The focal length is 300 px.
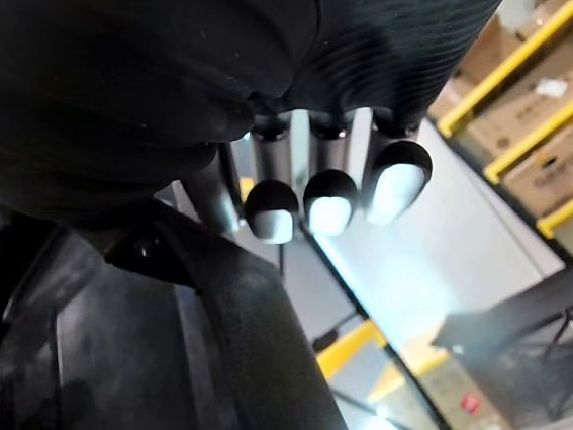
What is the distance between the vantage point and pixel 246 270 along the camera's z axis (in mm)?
94

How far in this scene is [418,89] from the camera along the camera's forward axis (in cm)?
9.5

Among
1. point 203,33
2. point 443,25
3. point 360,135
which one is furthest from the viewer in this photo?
point 360,135

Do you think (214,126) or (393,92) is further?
(393,92)

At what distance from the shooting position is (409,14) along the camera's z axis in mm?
70

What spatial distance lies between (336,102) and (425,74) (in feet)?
0.09

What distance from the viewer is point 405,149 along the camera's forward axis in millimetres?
103

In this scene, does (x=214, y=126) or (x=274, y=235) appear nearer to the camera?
(x=214, y=126)

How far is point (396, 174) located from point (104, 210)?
0.291 ft

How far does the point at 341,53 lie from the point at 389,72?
17mm

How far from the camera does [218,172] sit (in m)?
0.11

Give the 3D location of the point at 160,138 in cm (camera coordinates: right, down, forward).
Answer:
(-2.6, -1.6, 6.4)

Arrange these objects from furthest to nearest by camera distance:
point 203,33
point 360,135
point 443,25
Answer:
point 360,135, point 443,25, point 203,33

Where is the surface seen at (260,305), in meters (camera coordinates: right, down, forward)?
(-0.008, 0.026, 0.086)

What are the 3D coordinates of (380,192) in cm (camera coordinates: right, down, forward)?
(3.4, -0.8, 11.2)

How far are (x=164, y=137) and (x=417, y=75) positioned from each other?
7.2 cm

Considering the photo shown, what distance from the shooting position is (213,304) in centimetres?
7.9

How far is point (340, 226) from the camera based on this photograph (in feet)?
0.40

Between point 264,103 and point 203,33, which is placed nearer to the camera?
point 203,33

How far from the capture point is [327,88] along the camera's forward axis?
0.293ft

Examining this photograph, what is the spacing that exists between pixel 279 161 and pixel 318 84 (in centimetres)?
3.3

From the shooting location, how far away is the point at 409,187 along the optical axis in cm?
10.7
